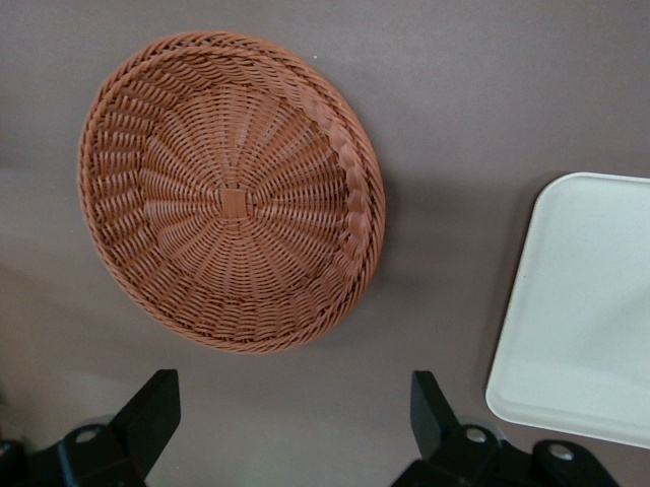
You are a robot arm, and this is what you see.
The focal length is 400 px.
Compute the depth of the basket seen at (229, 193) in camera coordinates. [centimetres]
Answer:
around 39.1 cm
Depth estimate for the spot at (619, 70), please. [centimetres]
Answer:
around 30.8 cm
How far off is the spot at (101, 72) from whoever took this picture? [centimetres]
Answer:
around 38.8 cm
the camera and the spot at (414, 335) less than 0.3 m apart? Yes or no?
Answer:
no
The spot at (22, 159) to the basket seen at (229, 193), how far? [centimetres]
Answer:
around 25.2 cm
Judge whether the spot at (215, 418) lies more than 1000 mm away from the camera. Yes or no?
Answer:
no
